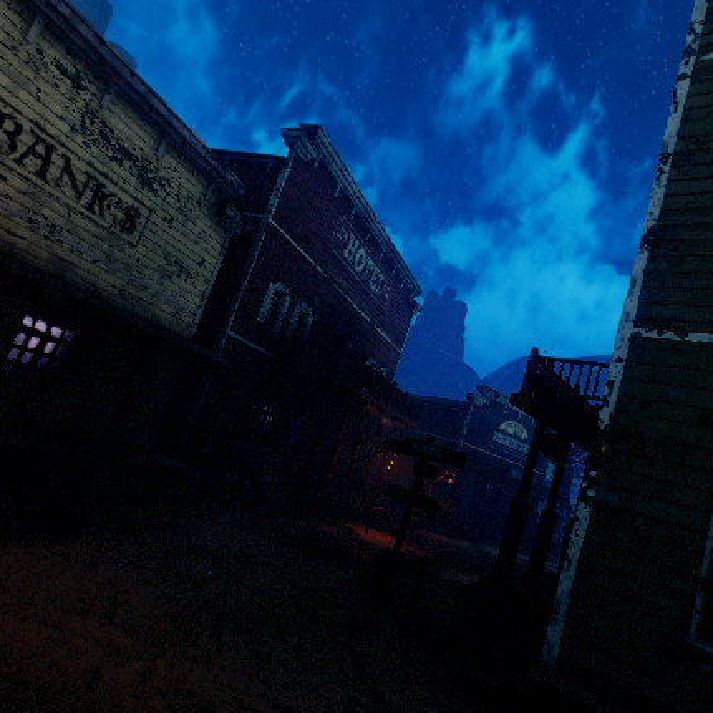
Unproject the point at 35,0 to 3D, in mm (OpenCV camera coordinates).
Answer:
(-5689, -6358, 10062)

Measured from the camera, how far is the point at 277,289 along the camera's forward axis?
1923 centimetres

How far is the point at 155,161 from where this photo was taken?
13304 millimetres

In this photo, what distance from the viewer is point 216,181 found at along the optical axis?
15090 millimetres

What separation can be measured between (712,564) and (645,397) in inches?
72.9

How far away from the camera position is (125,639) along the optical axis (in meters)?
5.95

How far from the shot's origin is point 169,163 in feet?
44.9

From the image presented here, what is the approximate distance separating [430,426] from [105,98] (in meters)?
27.5

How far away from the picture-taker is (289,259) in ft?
63.8

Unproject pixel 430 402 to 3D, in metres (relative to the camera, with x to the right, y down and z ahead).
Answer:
(5.11, 3.11, 35.61)

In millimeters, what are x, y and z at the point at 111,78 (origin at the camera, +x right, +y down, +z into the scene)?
(-5097, -5845, 11701)

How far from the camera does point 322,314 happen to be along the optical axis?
73.7 feet

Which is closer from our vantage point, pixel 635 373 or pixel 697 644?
pixel 697 644

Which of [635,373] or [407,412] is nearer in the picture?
[635,373]

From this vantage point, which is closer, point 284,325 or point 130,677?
point 130,677

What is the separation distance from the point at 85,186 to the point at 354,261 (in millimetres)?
13388

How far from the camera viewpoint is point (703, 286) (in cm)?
590

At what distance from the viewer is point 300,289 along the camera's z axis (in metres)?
20.5

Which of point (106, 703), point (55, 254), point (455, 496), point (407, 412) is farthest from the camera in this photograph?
point (455, 496)

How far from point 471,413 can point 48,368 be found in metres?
25.4

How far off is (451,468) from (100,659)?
2862 centimetres

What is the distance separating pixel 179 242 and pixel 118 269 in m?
2.03

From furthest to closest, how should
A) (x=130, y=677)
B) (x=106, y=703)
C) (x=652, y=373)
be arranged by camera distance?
(x=652, y=373) > (x=130, y=677) > (x=106, y=703)
